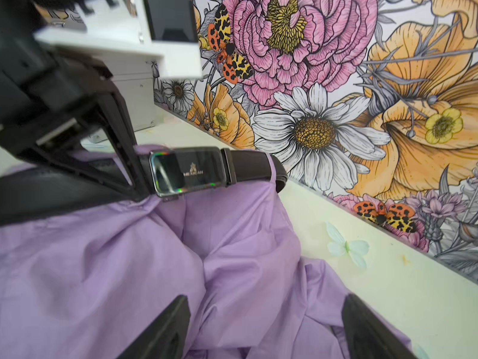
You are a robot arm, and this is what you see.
**Question:** When the gripper slides sideways to push the buckle, which side of the gripper leads, left or right, from the camera's view?
**Answer:** Left.

**Question:** Which of left or right would make the claim 'the buckle isn't on the gripper's ___' the truth, judging by the camera view?
**Answer:** Right.

